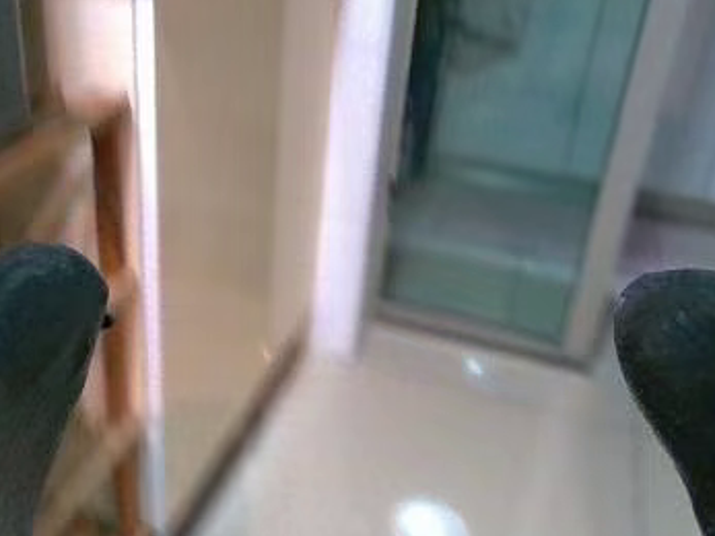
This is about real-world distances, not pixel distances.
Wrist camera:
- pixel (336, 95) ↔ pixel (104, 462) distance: 63.4 cm
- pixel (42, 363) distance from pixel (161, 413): 85.9 cm
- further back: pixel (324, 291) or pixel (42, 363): pixel (324, 291)
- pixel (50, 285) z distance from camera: 8.5 cm
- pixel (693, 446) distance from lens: 9.2 cm
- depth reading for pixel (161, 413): 90.8 cm
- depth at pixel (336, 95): 123.7 cm
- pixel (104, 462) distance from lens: 86.8 cm
